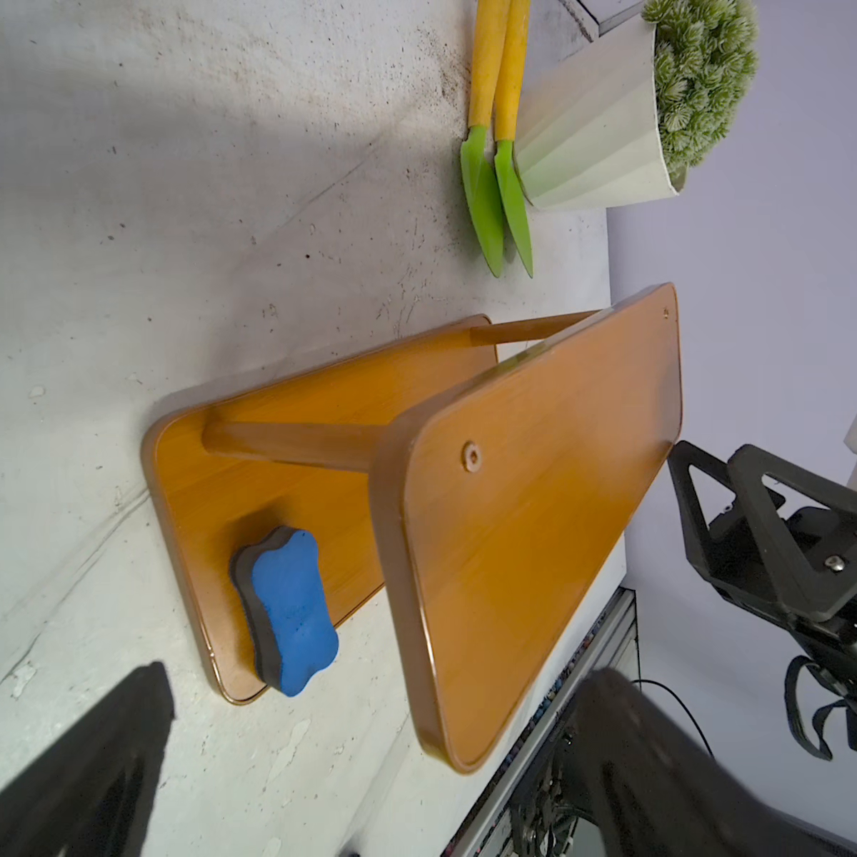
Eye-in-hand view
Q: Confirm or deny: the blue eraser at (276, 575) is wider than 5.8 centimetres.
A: no
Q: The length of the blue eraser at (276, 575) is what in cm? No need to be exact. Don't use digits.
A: seven centimetres
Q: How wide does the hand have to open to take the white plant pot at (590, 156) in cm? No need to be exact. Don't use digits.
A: eleven centimetres
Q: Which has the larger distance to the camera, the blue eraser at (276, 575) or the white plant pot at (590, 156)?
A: the white plant pot
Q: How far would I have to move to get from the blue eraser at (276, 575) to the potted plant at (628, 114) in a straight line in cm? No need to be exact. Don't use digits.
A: forty centimetres
